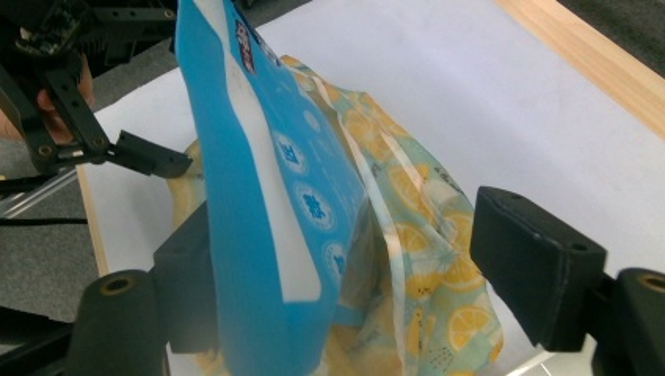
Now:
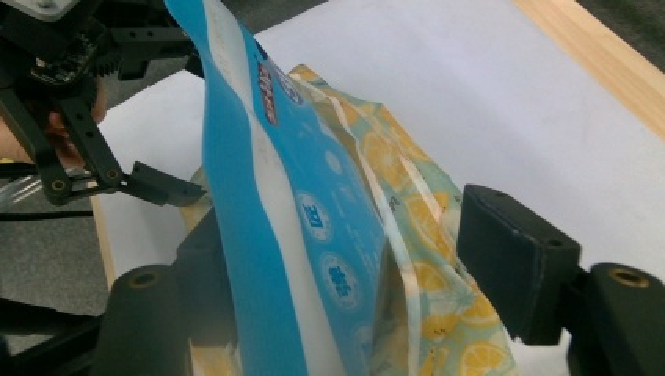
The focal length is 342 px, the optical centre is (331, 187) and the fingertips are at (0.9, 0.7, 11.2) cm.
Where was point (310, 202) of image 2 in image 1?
[286, 141]
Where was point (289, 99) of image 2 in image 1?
[267, 58]
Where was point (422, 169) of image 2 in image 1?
[403, 144]
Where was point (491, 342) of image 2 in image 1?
[476, 304]
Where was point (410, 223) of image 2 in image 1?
[392, 189]
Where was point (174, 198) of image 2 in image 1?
[161, 167]
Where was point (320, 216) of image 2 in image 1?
[296, 155]
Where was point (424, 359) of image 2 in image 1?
[409, 319]
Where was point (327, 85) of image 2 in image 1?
[309, 69]
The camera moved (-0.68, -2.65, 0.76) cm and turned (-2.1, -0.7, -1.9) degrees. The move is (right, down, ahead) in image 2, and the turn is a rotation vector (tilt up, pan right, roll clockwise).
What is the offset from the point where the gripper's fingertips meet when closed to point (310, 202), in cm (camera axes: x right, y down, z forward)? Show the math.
Same point in image 1: (286, 141)
Lens distortion: small
Without the rotation = (286, 141) rotated by (2.1, 0.7, 1.9) degrees = (292, 127)
Parallax in y = 127 - 202 = -75 px
Pixels from centre = 127 - 187 = -60 px
Depth = (focal length * move down - pixels from centre * move ahead) / parallax = (342 * (-2.65) - (-60) * 0.76) / (-75) = (-906.3 - (-45.6)) / (-75) = -860.7 / (-75) = 11.5 cm
Right of the camera = (x - centre x) * depth / focal length = (310 - 331) * 11.5 / 342 = -0.7 cm
Down from the camera = (y - centre y) * depth / focal length = (202 - 187) * 11.5 / 342 = 0.5 cm
From the fingertips = (right, down, depth) - fingertips = (-0.7, 0.5, 11.5) - (0.9, 0.7, 11.2) = (-1.6, -0.2, 0.3) cm
Between the fingers? yes
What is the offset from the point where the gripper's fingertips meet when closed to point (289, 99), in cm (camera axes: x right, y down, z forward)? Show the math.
Same point in image 1: (267, 58)
Lens distortion: small
Without the rotation = (267, 58) rotated by (2.1, 0.7, 1.9) degrees = (275, 42)
Parallax in y = 42 - 99 = -57 px
Pixels from centre = 42 - 187 = -145 px
Depth = (focal length * move down - pixels from centre * move ahead) / parallax = (342 * (-2.65) - (-145) * 0.76) / (-57) = (-906.3 - (-110.2)) / (-57) = -796.1 / (-57) = 14.0 cm
Right of the camera = (x - centre x) * depth / focal length = (289 - 331) * 14.0 / 342 = -1.7 cm
Down from the camera = (y - centre y) * depth / focal length = (99 - 187) * 14.0 / 342 = -3.6 cm
From the fingertips = (right, down, depth) - fingertips = (-1.7, -3.6, 14.0) - (0.9, 0.7, 11.2) = (-2.6, -4.3, 2.8) cm
Between the fingers? no
